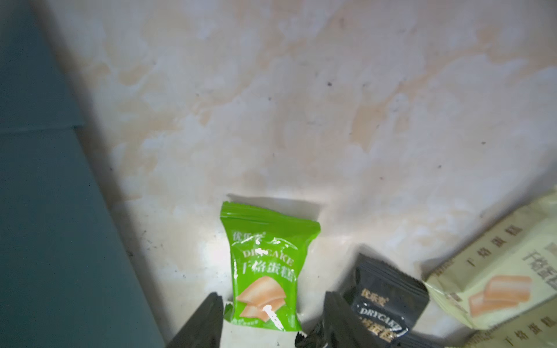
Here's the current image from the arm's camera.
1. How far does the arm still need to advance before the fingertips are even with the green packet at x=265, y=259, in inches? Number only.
0.6
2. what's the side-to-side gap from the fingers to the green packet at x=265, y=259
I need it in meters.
0.010 to the left
